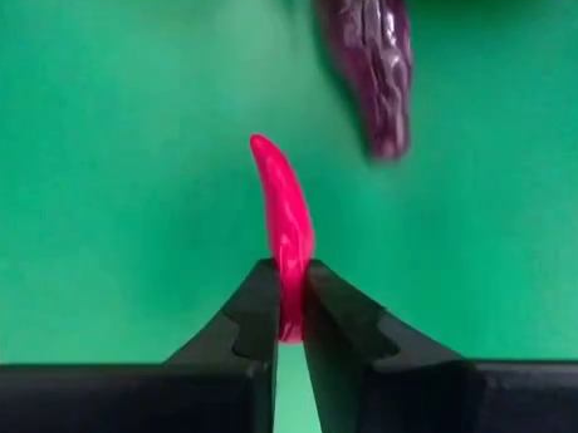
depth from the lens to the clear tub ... no clear tub visible
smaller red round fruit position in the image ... smaller red round fruit not visible
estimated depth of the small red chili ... 10.2 centimetres
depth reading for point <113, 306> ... 13.5 centimetres
